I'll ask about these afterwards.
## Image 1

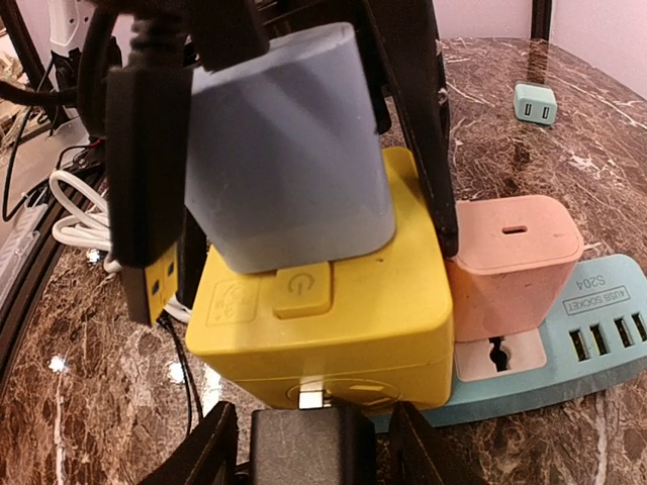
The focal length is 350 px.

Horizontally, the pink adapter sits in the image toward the right.
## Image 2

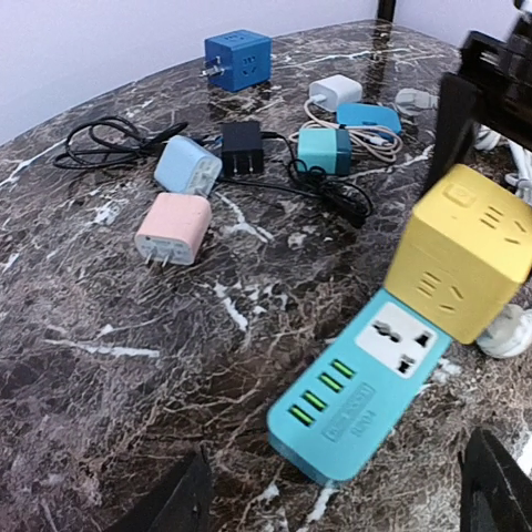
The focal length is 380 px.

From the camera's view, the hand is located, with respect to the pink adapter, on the right.
